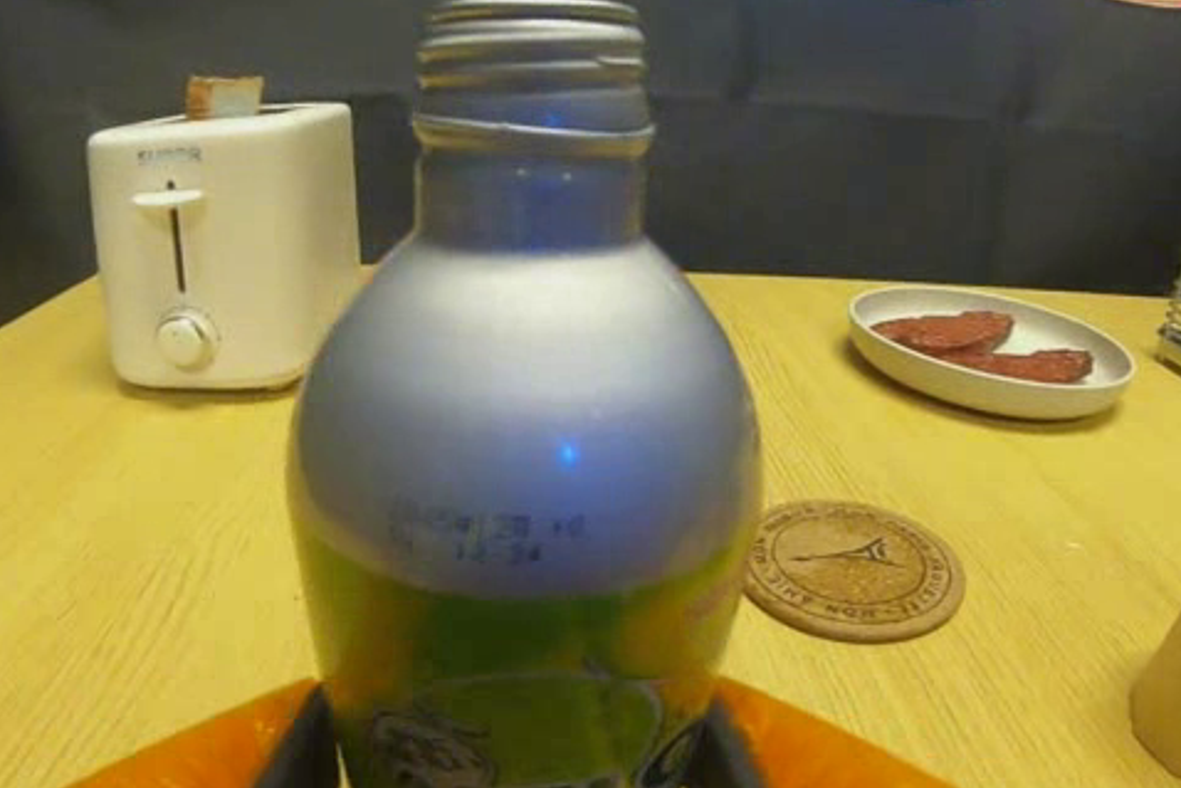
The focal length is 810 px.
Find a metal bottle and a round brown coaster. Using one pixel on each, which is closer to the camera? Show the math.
Metal bottle: at (520, 475), depth: about 8.3 cm
Round brown coaster: at (848, 574), depth: about 25.6 cm
Depths: 8.3 < 25.6
Closer to the camera: metal bottle
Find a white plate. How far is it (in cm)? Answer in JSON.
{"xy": [969, 389], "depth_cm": 37.5}
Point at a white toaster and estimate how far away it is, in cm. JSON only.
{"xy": [223, 191], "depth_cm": 34.7}
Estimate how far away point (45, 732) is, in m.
0.183
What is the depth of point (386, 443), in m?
0.086
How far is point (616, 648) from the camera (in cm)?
9.1
